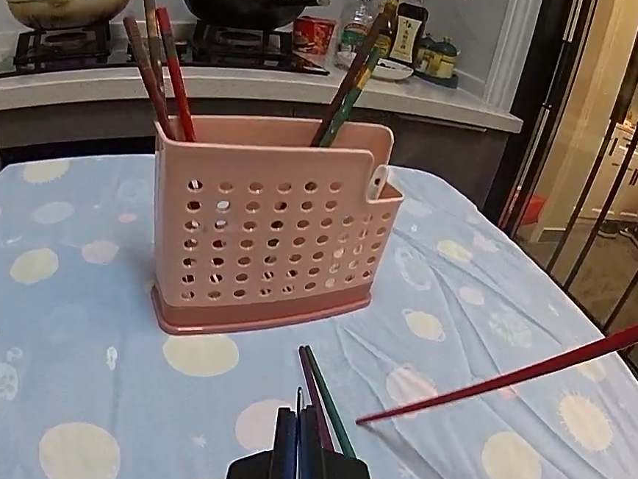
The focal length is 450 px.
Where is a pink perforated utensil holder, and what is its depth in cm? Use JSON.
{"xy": [270, 230], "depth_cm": 29.9}
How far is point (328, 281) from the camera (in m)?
0.36
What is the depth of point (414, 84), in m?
1.08
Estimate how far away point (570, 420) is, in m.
0.33
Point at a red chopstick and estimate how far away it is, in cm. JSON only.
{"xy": [164, 15], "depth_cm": 24.7}
